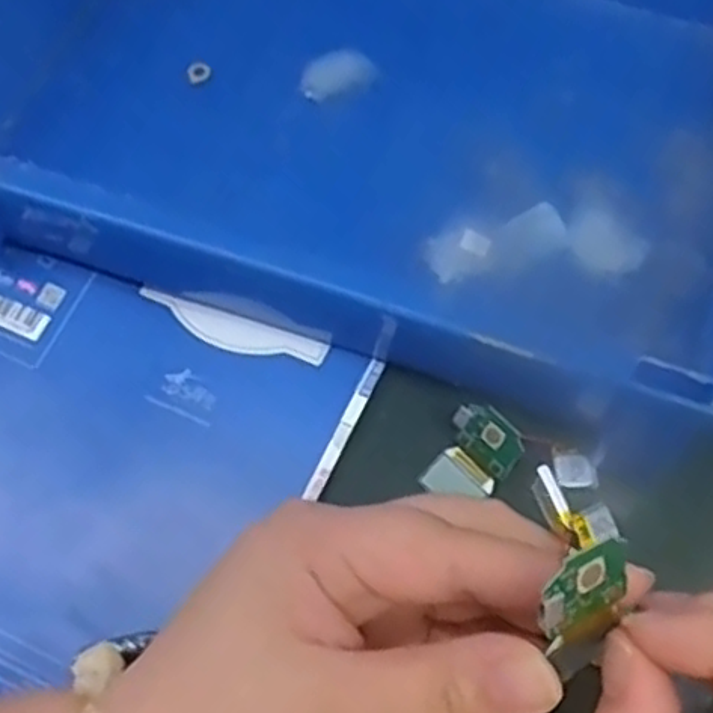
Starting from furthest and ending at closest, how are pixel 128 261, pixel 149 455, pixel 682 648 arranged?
pixel 128 261
pixel 149 455
pixel 682 648

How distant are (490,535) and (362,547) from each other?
3.0 centimetres

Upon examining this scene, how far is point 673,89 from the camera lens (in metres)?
0.37

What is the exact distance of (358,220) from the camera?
33.8 cm

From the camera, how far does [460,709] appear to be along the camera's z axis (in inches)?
7.64

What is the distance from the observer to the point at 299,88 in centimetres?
37.4

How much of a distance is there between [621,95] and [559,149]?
0.124 feet

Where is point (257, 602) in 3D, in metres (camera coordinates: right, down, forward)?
(-0.023, 0.057, 0.209)

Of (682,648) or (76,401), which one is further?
(76,401)

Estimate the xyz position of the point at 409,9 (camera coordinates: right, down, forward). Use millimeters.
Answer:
(22, -140, 390)

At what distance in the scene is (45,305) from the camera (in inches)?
13.85

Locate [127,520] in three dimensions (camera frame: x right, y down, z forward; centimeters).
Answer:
(-7.9, 5.8, 31.7)

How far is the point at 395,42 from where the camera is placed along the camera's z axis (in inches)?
15.05

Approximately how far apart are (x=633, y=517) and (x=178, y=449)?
16.0cm

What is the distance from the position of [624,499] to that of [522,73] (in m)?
0.17

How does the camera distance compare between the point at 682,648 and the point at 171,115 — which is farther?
the point at 171,115

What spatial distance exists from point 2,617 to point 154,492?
6.6cm

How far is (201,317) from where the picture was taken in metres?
0.35

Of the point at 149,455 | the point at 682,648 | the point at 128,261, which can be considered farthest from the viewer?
the point at 128,261

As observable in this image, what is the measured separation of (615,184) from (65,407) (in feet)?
0.71

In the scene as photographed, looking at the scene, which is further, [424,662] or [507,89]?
[507,89]

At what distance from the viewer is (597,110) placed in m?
0.36

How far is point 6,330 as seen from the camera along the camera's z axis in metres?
0.35
